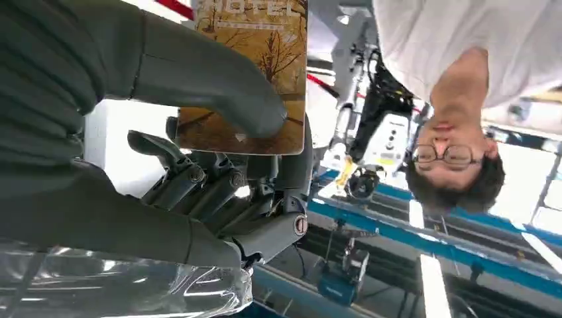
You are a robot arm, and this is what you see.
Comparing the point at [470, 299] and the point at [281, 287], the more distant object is the point at [470, 299].
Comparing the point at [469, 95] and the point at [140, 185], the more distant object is the point at [140, 185].
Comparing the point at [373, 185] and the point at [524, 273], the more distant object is the point at [524, 273].
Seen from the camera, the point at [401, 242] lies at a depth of 4.13 m.
